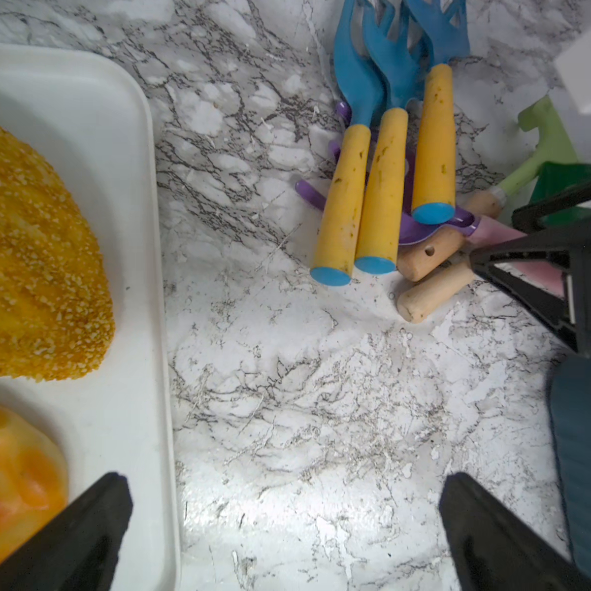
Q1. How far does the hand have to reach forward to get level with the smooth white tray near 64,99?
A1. 6.1 in.

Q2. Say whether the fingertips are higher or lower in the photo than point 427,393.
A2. Lower.

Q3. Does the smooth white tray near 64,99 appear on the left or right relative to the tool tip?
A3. Left.

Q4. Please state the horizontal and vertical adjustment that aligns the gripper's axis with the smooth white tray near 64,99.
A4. Left: 4.8 in, then up: 3.9 in.

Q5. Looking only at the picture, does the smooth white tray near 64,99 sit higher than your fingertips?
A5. Yes.

